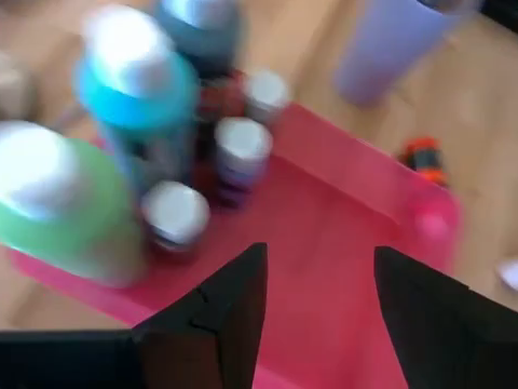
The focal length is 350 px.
> If the right side of the image is trimmed away right up to the gripper, is the teal bottle near (137,80) removed?
no
> If you ran np.fliplr on the photo, which side would the pink tray near (341,203) appear on, left or right?
left
> Were the teal bottle near (137,80) moved across to the gripper's other side, would it appear left of the gripper in the image?
no
